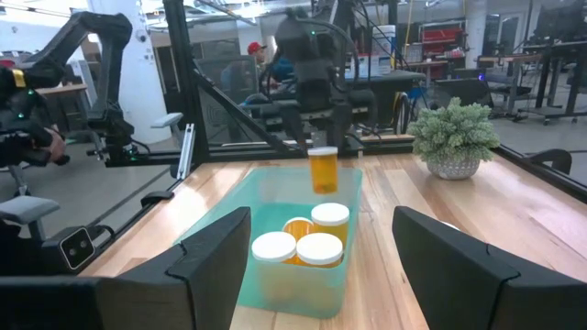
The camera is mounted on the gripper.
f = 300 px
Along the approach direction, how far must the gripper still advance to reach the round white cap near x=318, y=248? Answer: 5.6 inches from the fingertips.
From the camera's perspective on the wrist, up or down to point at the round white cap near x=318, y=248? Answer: Shift down.
